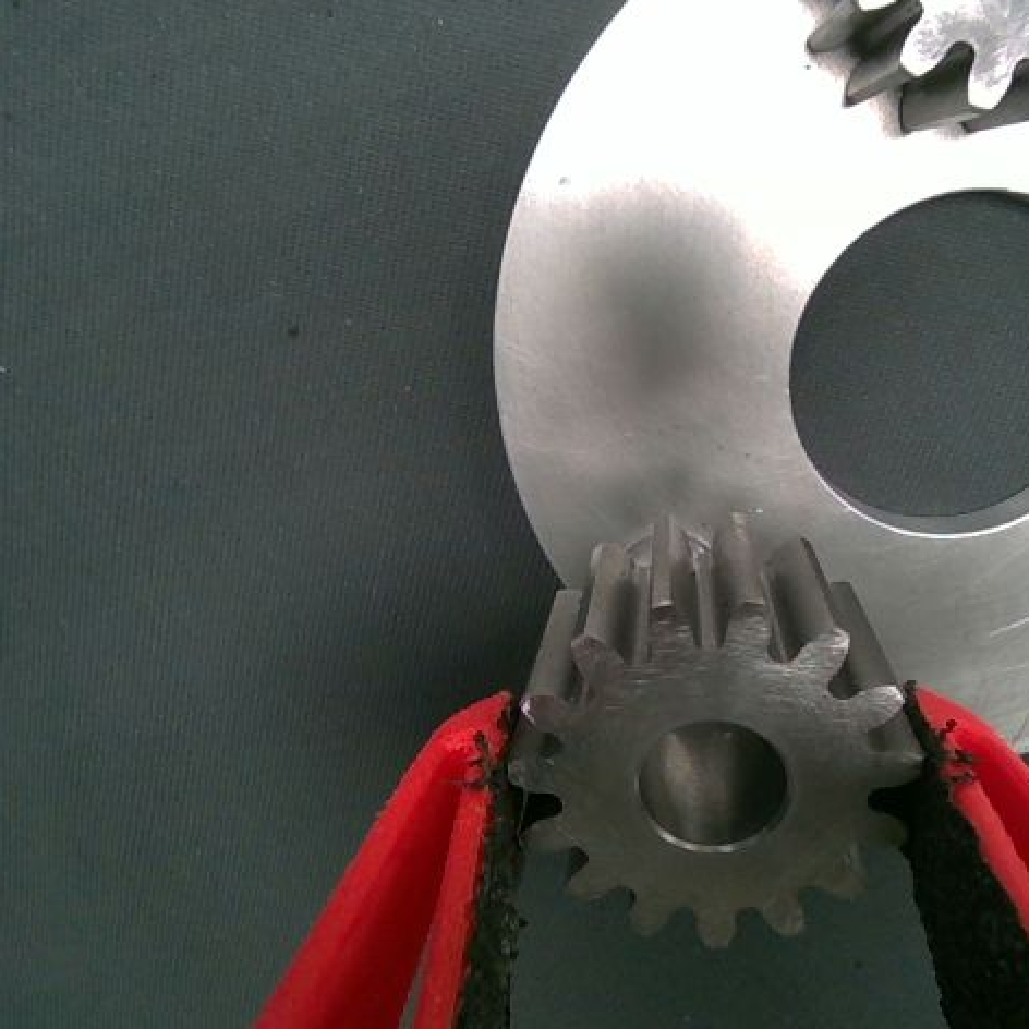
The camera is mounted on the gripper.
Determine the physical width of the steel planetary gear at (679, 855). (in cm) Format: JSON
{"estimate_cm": 3.7}
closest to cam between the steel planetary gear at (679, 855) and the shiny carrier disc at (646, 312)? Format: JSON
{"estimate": "steel planetary gear"}
